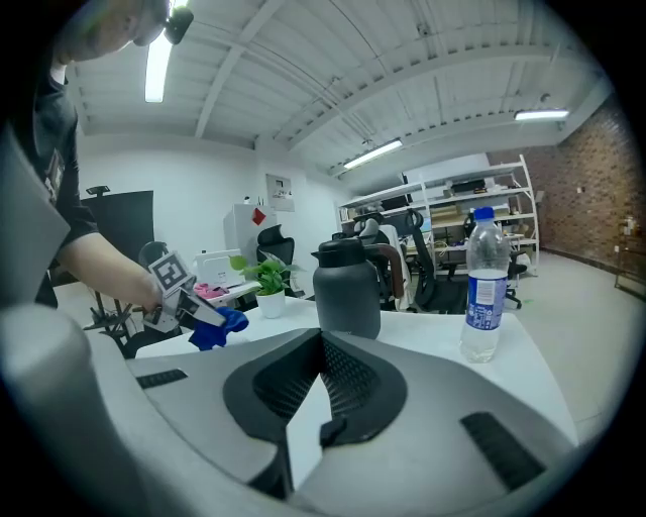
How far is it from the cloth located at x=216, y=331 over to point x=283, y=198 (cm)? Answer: 243
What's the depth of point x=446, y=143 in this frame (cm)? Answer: 221
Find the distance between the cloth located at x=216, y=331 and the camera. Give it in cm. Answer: 25
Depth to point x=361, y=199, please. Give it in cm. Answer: 315
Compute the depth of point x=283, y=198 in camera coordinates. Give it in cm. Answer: 237
